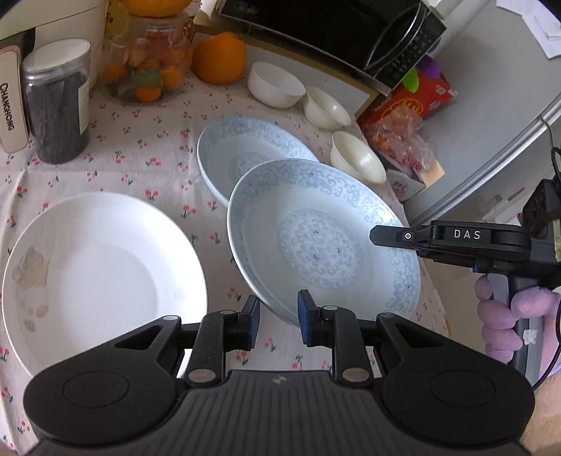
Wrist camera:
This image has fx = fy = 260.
1. Which sits in front relative to the camera, the spot at (x=140, y=309) or the spot at (x=469, y=181)?
1. the spot at (x=469, y=181)
2. the spot at (x=140, y=309)
2
2. depth from camera for the spot at (x=232, y=303)
1. 23.0 cm
2. 12.0 cm
3. 6.2 cm
1
3. How far away from the viewer does the spot at (x=397, y=426) sit?
1. 6.4 cm
2. 4.0 cm
2
4. Of the spot at (x=372, y=28) and the spot at (x=103, y=305), which is a longer way from the camera?
1. the spot at (x=103, y=305)
2. the spot at (x=372, y=28)
2
5. If I'm looking through this camera, how far away is the spot at (x=72, y=229)?
1. 8.3 cm
2. 36.6 cm
3. 17.4 cm
3
